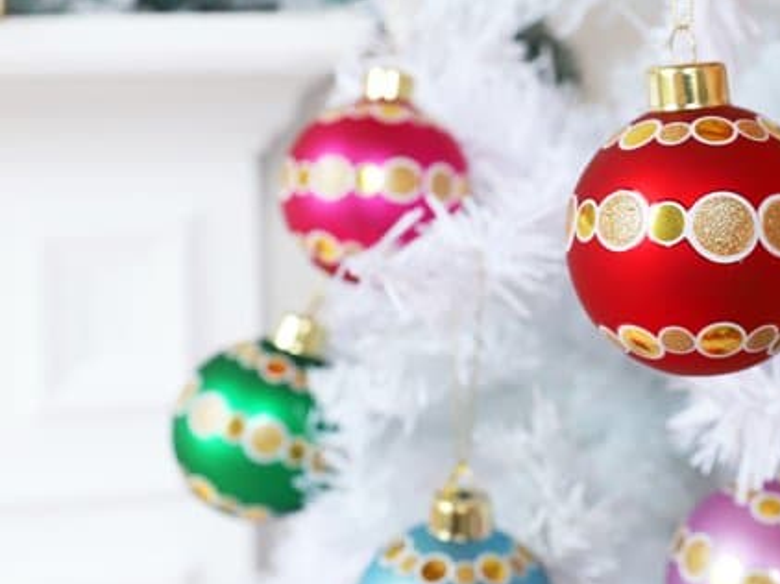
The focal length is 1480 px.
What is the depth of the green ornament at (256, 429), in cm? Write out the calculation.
Edge pixels: (286, 316), (284, 517)
Actual span ~ 11.2 cm
Span in pixels = sqrt((286 - 284)**2 + (517 - 316)**2) = 201 px
Depth = focal length * actual span / span in pixels = 1480 * 11.2 / 201 = 82.5 cm
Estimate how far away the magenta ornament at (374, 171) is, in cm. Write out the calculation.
Edge pixels: (304, 253), (455, 137)
Actual span ~ 9.9 cm
Span in pixels = sqrt((455 - 304)**2 + (253 - 137)**2) = 190 px
Depth = focal length * actual span / span in pixels = 1480 * 9.9 / 190 = 77.1 cm
